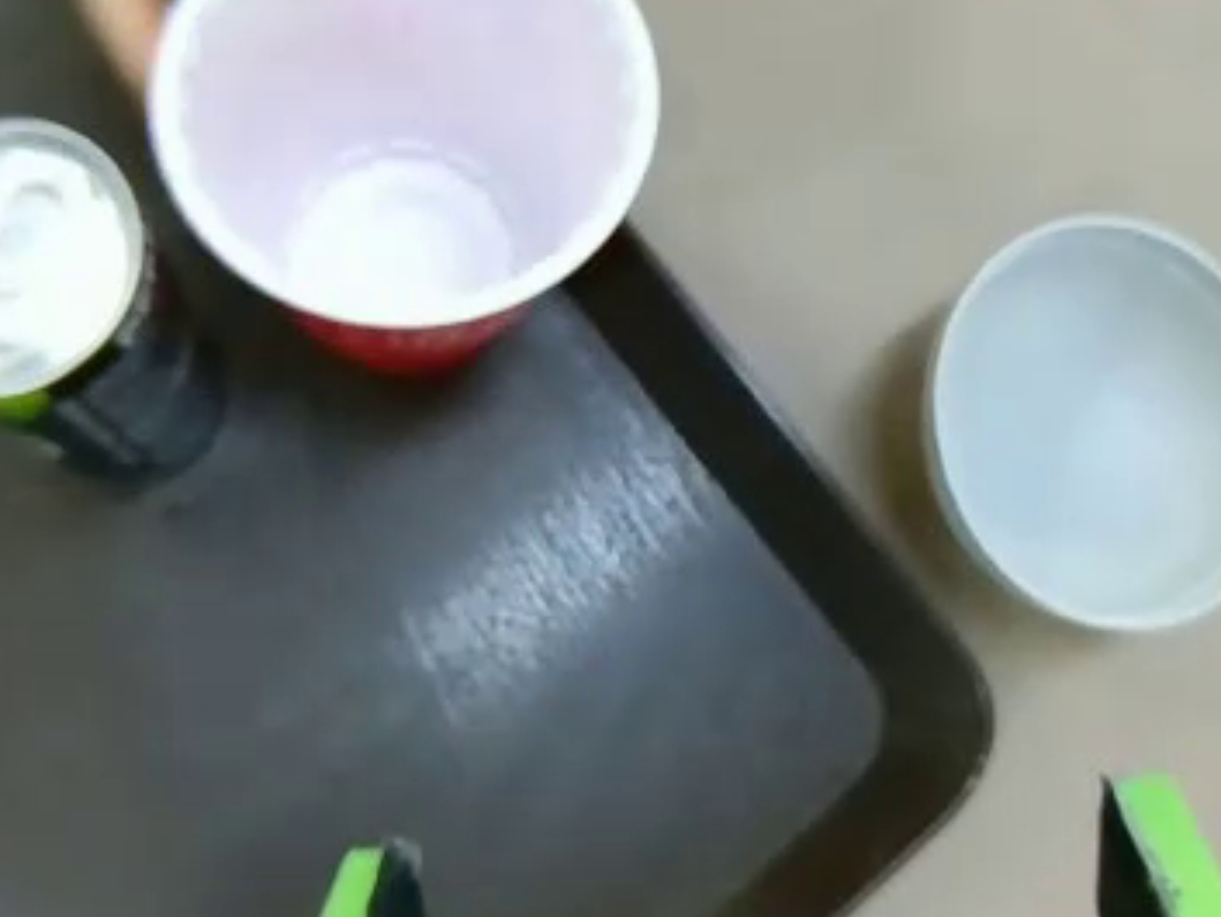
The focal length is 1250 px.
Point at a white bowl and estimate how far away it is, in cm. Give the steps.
Position in the image: (1108, 416)
Opposite edges: (1112, 219), (1112, 628)
Size in the image = 628 - 219 = 409 px
True size ≈ 11.0 cm
Depth = focal length · true size / size in the image = 1250 · 11.0 / 409 = 33.6 cm
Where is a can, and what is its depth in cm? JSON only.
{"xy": [25, 295], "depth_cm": 19.2}
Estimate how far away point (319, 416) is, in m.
0.31
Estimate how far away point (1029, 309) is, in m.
0.34
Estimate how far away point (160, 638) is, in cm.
29.3
